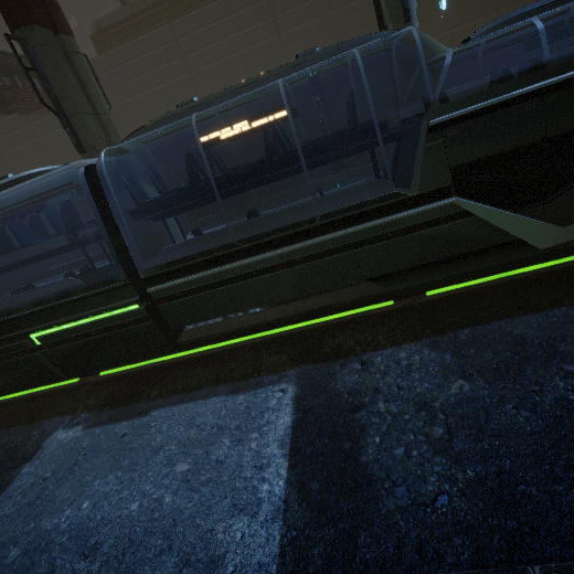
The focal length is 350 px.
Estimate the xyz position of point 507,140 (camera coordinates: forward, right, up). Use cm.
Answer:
(605, 387, 258)

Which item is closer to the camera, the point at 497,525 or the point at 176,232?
the point at 497,525

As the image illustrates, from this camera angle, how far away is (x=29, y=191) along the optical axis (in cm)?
2638

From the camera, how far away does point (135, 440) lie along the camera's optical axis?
816 centimetres

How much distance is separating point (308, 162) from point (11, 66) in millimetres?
20602

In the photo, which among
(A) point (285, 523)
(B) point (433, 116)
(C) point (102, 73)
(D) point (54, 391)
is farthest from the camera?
(C) point (102, 73)

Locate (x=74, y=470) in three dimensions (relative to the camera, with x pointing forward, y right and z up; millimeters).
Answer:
(7974, -4648, -3998)

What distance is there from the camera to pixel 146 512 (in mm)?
6350

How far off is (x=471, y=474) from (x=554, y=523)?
38.6 inches

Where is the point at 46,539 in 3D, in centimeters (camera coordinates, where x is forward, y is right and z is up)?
(659, -430, -450)

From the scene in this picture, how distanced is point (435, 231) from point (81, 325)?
8487 millimetres

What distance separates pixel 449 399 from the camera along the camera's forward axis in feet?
20.5

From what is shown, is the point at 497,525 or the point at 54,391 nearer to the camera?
the point at 497,525

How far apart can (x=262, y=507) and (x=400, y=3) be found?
11.9 m

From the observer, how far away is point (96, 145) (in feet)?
38.2

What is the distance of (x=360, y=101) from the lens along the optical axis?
70.8ft

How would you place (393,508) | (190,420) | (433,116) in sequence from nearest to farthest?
(393,508) < (433,116) < (190,420)

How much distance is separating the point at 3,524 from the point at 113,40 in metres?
25.4

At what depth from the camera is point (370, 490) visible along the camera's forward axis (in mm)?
5325

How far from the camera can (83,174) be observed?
7528 mm

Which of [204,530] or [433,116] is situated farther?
[433,116]

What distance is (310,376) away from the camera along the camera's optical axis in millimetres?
8043

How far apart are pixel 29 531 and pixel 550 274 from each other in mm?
12092
